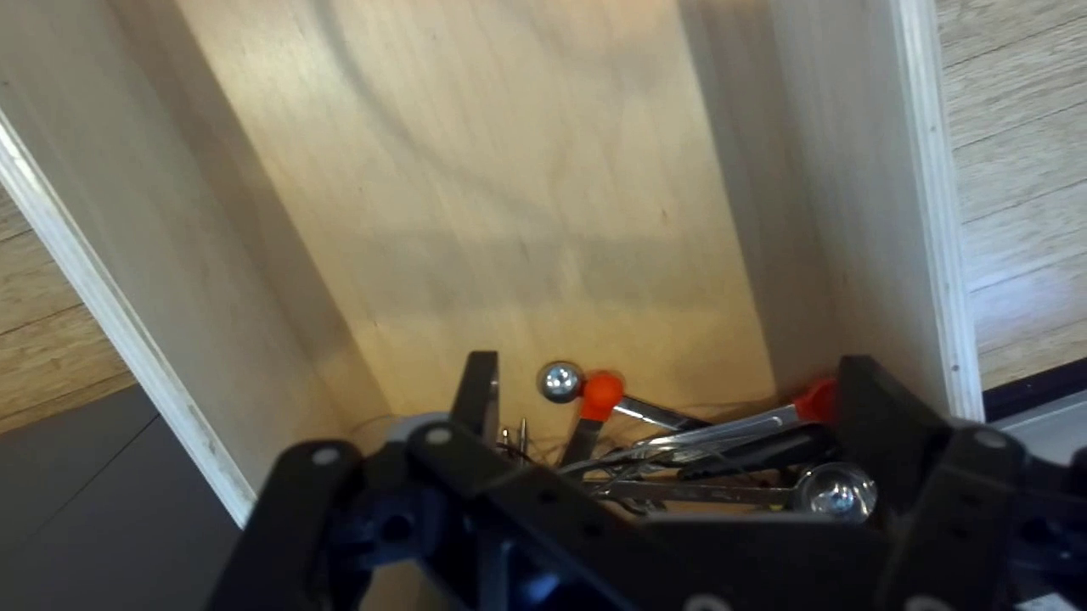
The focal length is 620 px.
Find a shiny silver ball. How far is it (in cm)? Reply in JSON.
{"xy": [560, 374], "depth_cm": 30.4}
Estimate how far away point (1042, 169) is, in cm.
106.5
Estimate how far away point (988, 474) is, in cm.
10.0
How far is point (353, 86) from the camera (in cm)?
25.3
